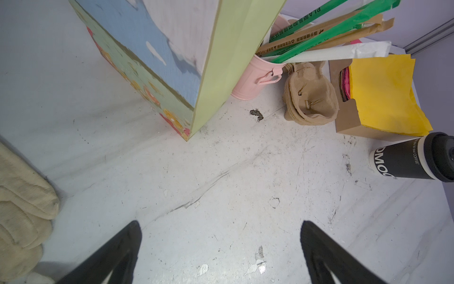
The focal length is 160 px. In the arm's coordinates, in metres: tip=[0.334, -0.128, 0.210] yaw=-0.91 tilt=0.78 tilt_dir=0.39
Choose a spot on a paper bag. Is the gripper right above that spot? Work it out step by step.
Paper bag: pixel (187, 49)
Where the gripper would land: (193, 204)
Gap right in the picture ≈ -0.027 m
Gap up in the picture ≈ 0.098 m
Picture right, in the arm's axes = (cos(yaw), sin(yaw)) = (cos(-0.91), sin(-0.91)) = (0.614, -0.790)
Picture up, in the arm's axes = (-sin(yaw), cos(yaw)) = (0.790, 0.614)
Move = gap right · picture right + gap up · picture up = -0.027 · (0.614, -0.790) + 0.098 · (0.790, 0.614) = (0.061, 0.082) m
Target = tip + move = (0.334, -0.128) + (0.061, 0.082) = (0.395, -0.046) m
Length of the move = √(0.061² + 0.082²) = 0.102 m
Lined up (within 0.02 m)? 0.102 ≥ 0.02, so no
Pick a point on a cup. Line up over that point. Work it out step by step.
Cup: pixel (408, 160)
Where the gripper would land: (193, 204)
Gap right in the picture ≈ 0.425 m
Gap up in the picture ≈ 0.072 m
Picture right, in the arm's axes = (cos(yaw), sin(yaw)) = (cos(-0.91), sin(-0.91)) = (0.614, -0.790)
Picture up, in the arm's axes = (-sin(yaw), cos(yaw)) = (0.790, 0.614)
Move = gap right · picture right + gap up · picture up = 0.425 · (0.614, -0.790) + 0.072 · (0.790, 0.614) = (0.318, -0.292) m
Target = tip + move = (0.334, -0.128) + (0.318, -0.292) = (0.652, -0.420) m
Length of the move = √(0.318² + (-0.292)²) = 0.432 m
Lined up to begin with (within 0.02 m)? 0.432 ≥ 0.02, so no
